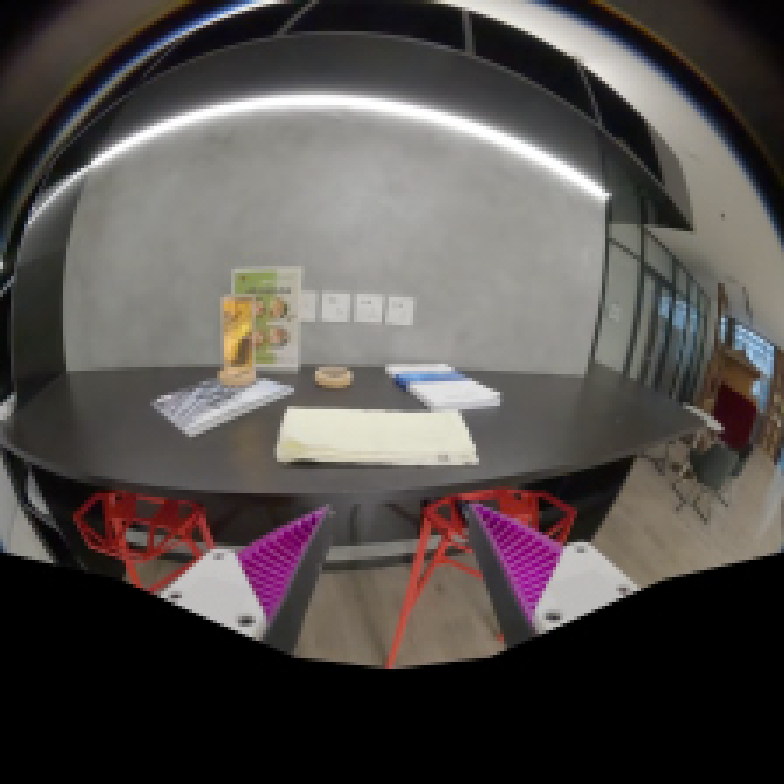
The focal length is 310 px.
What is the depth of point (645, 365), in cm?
389.1
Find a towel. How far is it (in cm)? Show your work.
Position in the image: (372, 446)
Edges: (281, 434), (470, 439)
Span in pixels = sqrt((470 - 281)^2 + (439 - 434)^2) = 189 px
Real span ≈ 34.6 cm
Distance from the camera = focal length * real span / span in pixels = 310 * 34.6 / 189 = 56.8 cm
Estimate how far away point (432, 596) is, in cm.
118.5
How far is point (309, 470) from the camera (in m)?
0.461
